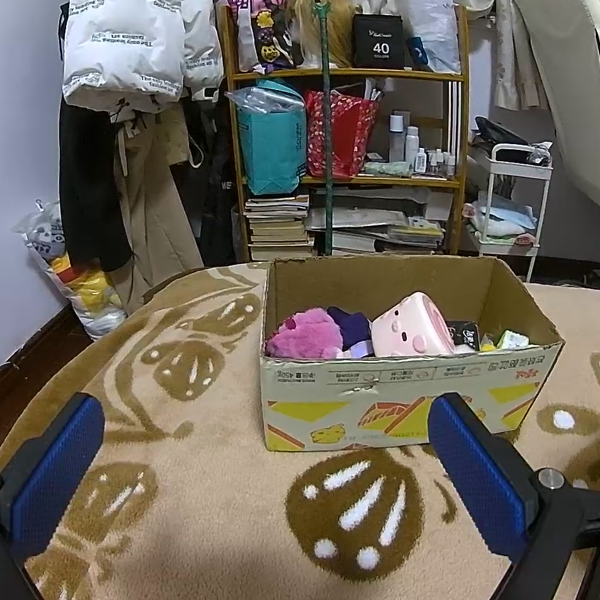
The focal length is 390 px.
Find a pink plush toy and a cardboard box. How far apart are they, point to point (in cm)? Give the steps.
Pink plush toy: at (308, 335), depth ≈ 26.8 cm
Cardboard box: at (326, 403), depth ≈ 27.4 cm
Gap in the image plane ≈ 5.4 cm
Depth gap = 27.4 − 26.8 = 0.6 cm
Distance = √(gap in the image plane² + depth gap²) = √(5.4² + 0.6²) = 5.4 cm
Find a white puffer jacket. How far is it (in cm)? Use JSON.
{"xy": [140, 31], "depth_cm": 67.7}
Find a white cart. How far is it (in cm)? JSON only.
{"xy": [493, 167], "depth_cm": 85.1}
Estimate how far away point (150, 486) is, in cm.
28.8
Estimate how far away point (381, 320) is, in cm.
30.5
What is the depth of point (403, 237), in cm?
117.1
